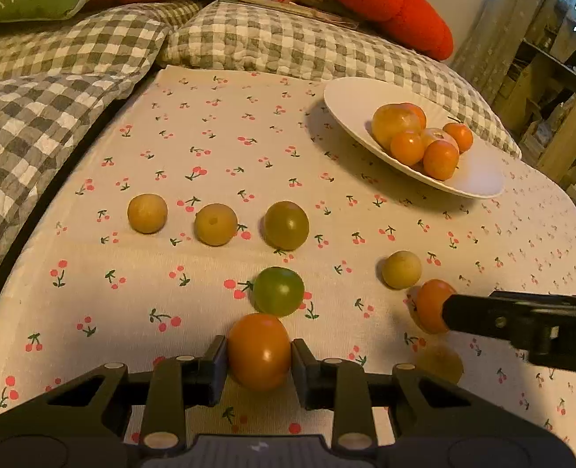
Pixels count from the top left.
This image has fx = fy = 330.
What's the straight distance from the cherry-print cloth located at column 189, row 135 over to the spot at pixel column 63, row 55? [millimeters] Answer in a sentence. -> As the crow flies, the cherry-print cloth located at column 189, row 135 to the spot at pixel column 63, row 55 is 202 millimeters.
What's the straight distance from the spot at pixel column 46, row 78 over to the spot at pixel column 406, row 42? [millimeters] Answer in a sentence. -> As the crow flies, the spot at pixel column 46, row 78 to the spot at pixel column 406, row 42 is 540 millimeters.
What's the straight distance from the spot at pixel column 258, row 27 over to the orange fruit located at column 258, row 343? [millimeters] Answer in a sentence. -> As the crow flies, the spot at pixel column 258, row 27 to the orange fruit located at column 258, row 343 is 393 millimeters.
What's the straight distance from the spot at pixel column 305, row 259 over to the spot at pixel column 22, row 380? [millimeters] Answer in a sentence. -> As the crow flies, the spot at pixel column 305, row 259 to the spot at pixel column 22, row 380 is 183 millimeters.
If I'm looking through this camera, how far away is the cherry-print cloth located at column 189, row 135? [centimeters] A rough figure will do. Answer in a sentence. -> The z-distance from the camera to the cherry-print cloth located at column 189, row 135 is 27 centimeters.
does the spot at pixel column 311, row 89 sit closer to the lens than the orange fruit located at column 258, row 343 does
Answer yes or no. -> no
